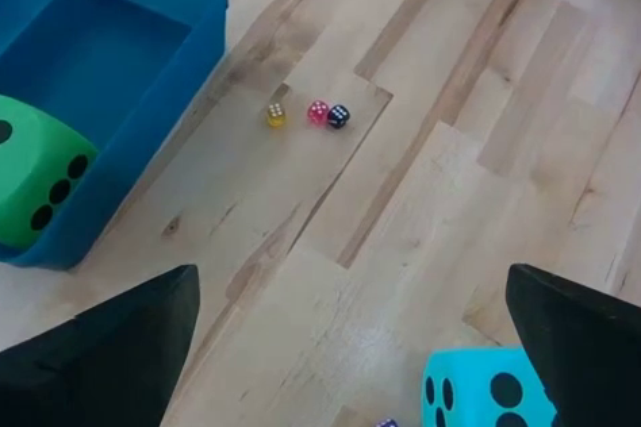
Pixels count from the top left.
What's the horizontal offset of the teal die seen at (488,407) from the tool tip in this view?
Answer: 7.8 centimetres to the right
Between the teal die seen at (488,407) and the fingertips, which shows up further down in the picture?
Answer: the teal die seen at (488,407)
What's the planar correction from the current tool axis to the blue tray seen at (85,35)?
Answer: 21.5 centimetres to the left and 6.4 centimetres up
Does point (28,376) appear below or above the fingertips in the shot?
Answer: below
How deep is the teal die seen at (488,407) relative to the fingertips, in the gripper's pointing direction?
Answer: ~7.7 centimetres
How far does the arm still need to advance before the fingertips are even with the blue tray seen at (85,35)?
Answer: ~31.5 centimetres
